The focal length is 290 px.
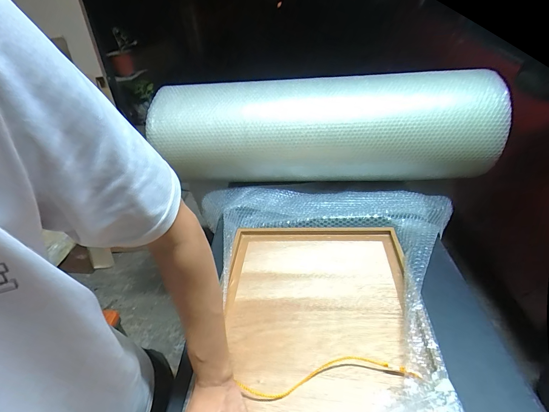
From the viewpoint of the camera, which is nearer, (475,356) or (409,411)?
(409,411)

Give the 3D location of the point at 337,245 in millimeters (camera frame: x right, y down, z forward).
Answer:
(161, 100, 732)

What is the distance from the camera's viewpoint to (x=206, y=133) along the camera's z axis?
32.16 inches

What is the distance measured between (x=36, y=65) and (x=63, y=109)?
3.0 cm

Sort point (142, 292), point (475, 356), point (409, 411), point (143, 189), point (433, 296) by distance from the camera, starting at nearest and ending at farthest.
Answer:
point (143, 189)
point (409, 411)
point (475, 356)
point (433, 296)
point (142, 292)

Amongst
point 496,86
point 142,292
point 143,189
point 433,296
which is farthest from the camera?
point 142,292

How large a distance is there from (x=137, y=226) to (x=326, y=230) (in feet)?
1.775

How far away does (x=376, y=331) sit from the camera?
53.8cm

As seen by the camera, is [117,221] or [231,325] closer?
[117,221]

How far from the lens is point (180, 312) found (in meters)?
0.391

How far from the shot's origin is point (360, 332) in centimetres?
53.9

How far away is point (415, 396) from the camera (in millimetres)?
439

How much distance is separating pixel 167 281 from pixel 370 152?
0.646 m

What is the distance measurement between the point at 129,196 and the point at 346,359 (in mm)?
445

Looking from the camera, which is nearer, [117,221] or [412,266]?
[117,221]

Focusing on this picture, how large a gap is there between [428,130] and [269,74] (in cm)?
49.1

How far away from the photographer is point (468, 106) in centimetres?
75.9

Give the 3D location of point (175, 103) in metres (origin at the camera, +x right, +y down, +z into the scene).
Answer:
(-0.296, -0.308, 0.858)

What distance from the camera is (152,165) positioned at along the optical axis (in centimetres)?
29.3

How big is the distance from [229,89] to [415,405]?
2.881ft

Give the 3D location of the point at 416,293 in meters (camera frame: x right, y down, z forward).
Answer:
(0.276, 0.169, 0.554)

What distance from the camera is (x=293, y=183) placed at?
94.9cm

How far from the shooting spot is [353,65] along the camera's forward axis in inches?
31.46
